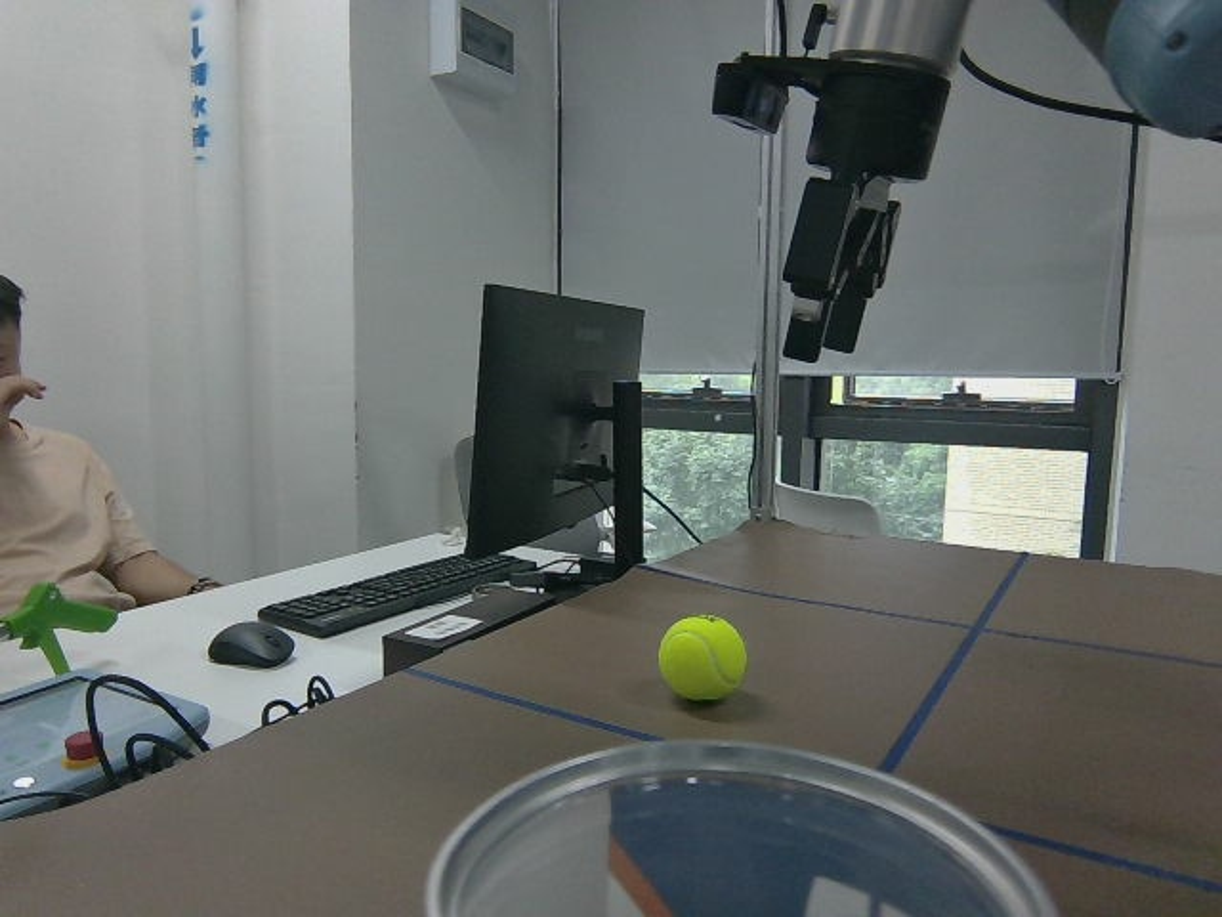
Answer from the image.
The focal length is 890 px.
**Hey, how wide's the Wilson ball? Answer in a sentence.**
Measured across, the Wilson ball comes to 0.067m.

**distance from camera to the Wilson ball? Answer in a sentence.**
The distance between the camera and the Wilson ball comes out to 0.679m.

